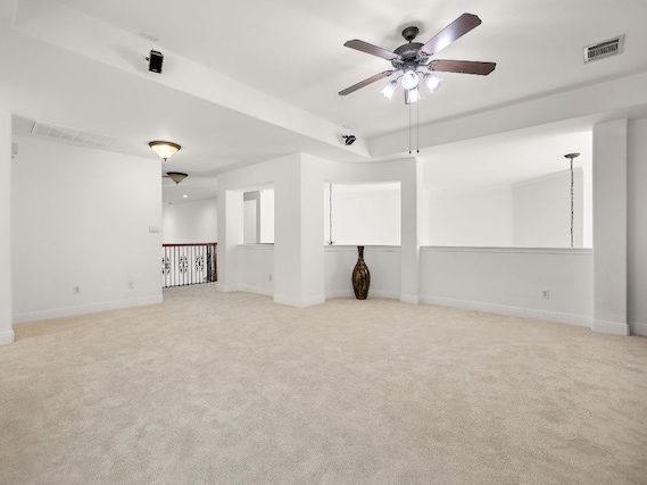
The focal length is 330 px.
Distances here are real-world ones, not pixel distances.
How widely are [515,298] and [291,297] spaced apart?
3.49 m

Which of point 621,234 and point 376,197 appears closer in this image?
point 621,234

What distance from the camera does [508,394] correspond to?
2.44 metres

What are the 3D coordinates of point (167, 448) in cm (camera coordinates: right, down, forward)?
(-86, 113, 175)

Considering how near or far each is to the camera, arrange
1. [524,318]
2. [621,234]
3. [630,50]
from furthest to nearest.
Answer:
1. [524,318]
2. [621,234]
3. [630,50]

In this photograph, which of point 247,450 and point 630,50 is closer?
point 247,450

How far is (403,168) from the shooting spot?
6098 mm

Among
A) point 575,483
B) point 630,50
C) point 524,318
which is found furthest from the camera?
point 524,318

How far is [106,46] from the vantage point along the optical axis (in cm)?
258

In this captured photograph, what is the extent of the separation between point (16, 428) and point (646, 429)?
3772mm

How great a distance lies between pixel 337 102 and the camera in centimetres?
421

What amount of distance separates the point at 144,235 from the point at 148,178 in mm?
1021

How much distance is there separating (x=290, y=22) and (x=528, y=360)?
367 cm

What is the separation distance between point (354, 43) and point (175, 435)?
2807 millimetres

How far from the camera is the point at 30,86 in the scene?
9.76 feet

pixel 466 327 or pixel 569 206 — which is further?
pixel 569 206

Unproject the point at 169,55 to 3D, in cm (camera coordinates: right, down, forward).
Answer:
(-144, -176, 299)

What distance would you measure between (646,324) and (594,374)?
2.01 metres

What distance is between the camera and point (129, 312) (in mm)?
5001

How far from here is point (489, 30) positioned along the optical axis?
279 cm

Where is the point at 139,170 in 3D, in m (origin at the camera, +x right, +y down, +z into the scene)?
(-3.25, -1.26, 5.59)

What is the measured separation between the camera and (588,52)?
314 centimetres

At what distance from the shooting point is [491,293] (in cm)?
527
